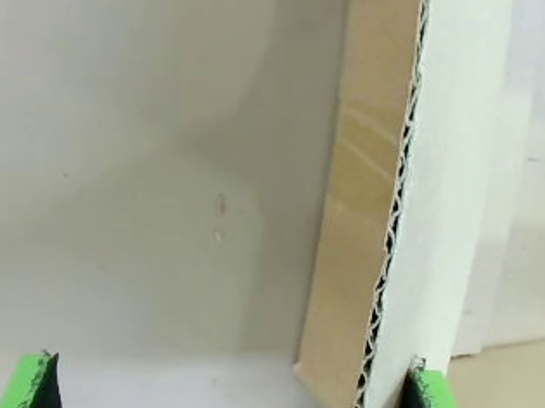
Quick one: depth of the point at (106,267)?
Its depth is about 271 millimetres.

For this image, determine the depth of the point at (123,355).
Depth: 284 millimetres.

How much distance separates the camera from the point at (372,216)?
It's about 279 millimetres away.

depth of the point at (175,275)
286 millimetres or so.

